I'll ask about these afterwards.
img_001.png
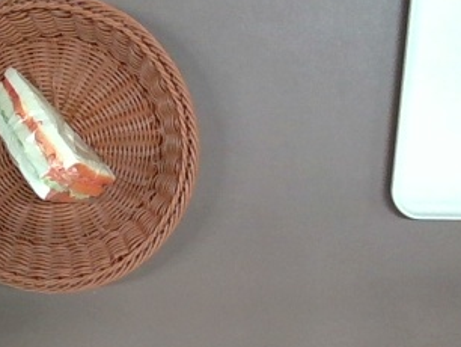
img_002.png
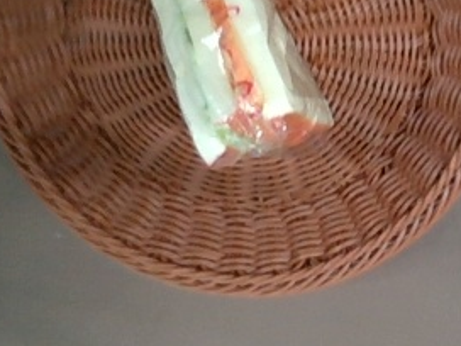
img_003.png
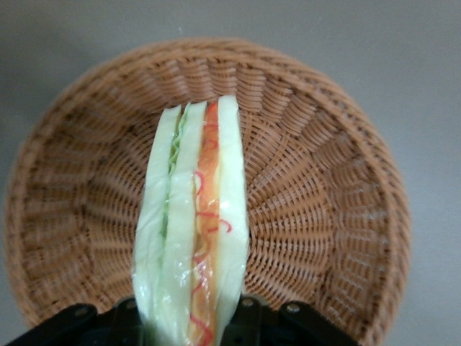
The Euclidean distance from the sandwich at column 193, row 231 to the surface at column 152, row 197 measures 1.1 inches.
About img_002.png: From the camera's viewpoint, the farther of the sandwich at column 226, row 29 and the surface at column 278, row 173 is the surface at column 278, row 173.
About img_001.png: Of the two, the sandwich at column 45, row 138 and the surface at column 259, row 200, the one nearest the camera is the sandwich at column 45, row 138.
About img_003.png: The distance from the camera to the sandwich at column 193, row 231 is 4.9 inches.
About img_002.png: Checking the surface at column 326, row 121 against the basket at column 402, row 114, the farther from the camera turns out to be the basket at column 402, row 114.
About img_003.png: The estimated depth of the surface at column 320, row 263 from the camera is 9.5 inches.
